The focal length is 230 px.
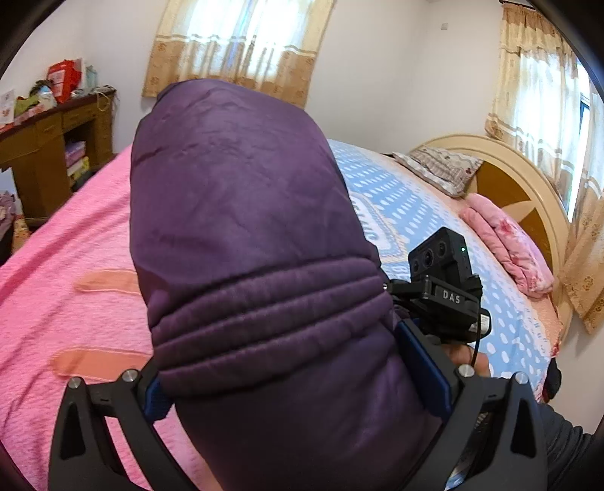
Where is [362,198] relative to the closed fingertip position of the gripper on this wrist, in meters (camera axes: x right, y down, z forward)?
(0.185, -0.195, 0.475)

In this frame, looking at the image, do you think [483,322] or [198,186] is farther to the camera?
[483,322]

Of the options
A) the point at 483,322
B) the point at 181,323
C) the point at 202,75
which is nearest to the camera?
the point at 181,323

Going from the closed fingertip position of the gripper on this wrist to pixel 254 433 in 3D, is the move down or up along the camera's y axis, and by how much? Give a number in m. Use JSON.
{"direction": "down", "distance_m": 0.023}

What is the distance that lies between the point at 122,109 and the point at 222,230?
2264 millimetres

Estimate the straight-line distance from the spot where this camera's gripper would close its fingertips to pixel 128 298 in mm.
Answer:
181

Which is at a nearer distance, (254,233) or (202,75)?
(254,233)

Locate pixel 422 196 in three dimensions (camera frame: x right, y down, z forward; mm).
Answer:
(524, -249, 830)

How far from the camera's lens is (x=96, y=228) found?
0.824ft

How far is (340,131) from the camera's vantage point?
6.270 ft

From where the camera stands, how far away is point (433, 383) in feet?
0.214

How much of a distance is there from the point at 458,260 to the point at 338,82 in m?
2.089

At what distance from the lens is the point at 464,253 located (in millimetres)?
185

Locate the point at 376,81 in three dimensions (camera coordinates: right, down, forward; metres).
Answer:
(0.755, -1.626, 1.606)

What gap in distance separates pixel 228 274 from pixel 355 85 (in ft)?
7.418

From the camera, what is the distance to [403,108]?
1711mm

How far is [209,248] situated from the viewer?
6.7 centimetres

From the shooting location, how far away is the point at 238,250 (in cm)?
6.7

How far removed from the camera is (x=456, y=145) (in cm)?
120.7

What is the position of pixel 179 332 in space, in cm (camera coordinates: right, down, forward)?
(-3.6, 2.3, 6.3)

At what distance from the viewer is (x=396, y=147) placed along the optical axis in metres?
1.870

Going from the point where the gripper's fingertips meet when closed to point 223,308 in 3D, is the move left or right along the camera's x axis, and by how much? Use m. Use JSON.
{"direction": "left", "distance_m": 0.020}

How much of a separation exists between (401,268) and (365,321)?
0.357 m

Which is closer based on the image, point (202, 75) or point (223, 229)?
point (223, 229)

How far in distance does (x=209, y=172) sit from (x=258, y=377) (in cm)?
7.0

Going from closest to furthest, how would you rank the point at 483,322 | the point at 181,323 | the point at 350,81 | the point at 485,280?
1. the point at 181,323
2. the point at 483,322
3. the point at 485,280
4. the point at 350,81
